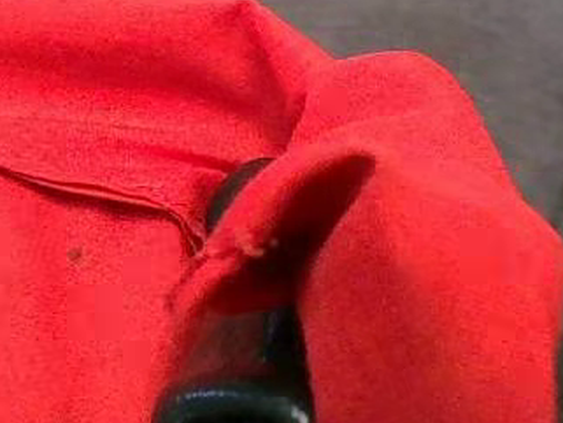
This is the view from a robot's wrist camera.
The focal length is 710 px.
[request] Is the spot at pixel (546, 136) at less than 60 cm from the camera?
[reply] yes
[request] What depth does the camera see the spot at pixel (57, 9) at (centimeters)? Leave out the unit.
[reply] 10.0
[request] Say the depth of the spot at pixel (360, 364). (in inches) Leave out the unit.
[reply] 2.4
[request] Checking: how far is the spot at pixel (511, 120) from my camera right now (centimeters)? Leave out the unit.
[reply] 33.6
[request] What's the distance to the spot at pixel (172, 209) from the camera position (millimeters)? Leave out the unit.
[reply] 94
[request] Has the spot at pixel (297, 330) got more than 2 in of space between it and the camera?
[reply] yes
